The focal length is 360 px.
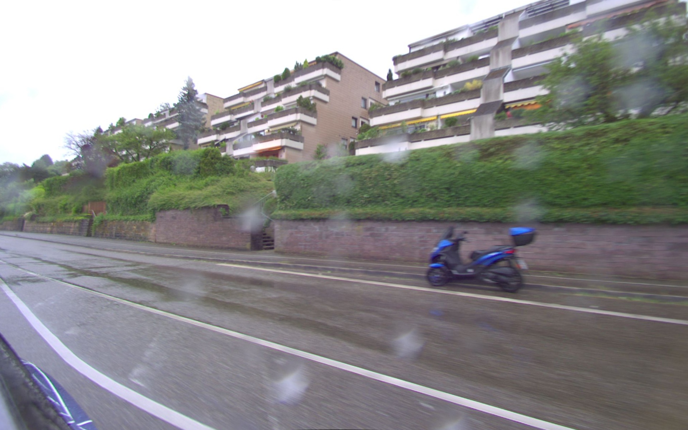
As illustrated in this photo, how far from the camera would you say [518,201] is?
9.89 meters

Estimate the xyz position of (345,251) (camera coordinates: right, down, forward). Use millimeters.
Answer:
(256, 1338, 13002)

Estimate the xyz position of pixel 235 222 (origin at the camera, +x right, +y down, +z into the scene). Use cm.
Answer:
(-476, 41, 1655)

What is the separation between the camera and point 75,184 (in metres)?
34.6

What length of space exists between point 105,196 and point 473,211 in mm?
36652

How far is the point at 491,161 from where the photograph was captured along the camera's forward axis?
33.2ft

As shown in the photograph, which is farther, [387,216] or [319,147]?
[319,147]

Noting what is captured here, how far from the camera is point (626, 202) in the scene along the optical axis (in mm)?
8634

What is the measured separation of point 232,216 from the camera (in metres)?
16.6

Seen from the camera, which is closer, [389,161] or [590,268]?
[590,268]

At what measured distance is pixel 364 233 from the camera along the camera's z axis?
1252 cm

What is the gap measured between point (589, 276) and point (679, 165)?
3085 millimetres

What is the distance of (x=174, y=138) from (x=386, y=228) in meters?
44.1

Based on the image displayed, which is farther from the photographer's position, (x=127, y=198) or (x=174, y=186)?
(x=127, y=198)

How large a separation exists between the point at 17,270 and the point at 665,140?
18.3 meters

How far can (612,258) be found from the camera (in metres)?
8.83

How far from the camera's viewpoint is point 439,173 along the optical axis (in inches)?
434

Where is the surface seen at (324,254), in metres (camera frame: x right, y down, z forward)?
(-0.54, 1.50, 13.46)

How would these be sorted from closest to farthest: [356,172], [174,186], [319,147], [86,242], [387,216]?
1. [387,216]
2. [356,172]
3. [174,186]
4. [86,242]
5. [319,147]

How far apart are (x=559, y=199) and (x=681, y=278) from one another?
2.92 meters

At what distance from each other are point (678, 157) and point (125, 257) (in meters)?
18.0

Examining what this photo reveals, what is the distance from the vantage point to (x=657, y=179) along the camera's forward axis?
27.1 ft

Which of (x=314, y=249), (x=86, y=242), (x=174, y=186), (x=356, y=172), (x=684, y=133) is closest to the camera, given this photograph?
(x=684, y=133)
